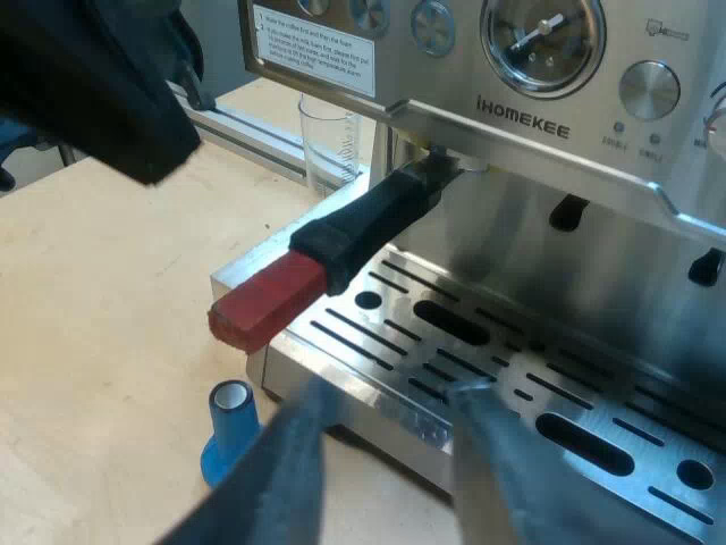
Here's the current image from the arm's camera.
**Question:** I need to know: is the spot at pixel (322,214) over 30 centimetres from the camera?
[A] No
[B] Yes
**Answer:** B

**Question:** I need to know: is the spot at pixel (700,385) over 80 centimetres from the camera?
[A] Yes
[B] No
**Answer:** B

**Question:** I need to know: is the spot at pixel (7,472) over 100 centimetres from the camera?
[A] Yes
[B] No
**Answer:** B

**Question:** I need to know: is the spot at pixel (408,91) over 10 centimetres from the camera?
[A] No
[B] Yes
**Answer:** B

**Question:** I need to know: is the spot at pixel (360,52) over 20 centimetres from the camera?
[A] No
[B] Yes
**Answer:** B

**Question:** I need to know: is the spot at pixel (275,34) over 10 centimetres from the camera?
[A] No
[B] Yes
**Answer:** B

